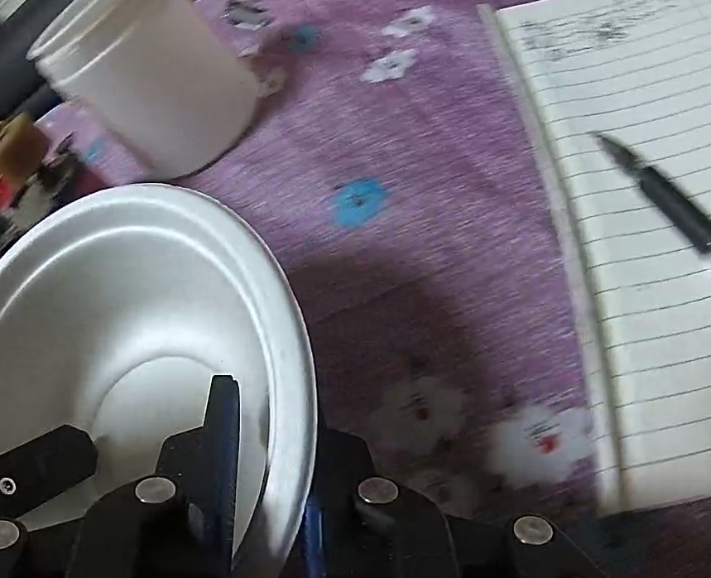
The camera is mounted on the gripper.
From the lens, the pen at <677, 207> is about 121 millimetres away.
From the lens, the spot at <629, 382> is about 114 millimetres away.
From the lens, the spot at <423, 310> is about 156 millimetres away.
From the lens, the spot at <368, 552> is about 72 millimetres away.
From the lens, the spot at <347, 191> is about 196 millimetres away.
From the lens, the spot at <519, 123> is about 174 millimetres away.
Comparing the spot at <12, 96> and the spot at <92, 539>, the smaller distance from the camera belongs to the spot at <92, 539>.
